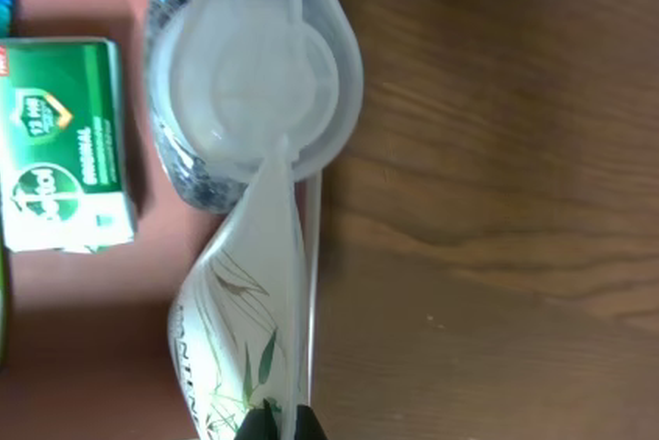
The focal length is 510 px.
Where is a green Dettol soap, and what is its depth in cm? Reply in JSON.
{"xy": [50, 78], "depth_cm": 20.3}
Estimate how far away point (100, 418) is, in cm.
23.0
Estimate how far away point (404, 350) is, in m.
0.323
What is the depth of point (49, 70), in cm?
20.2
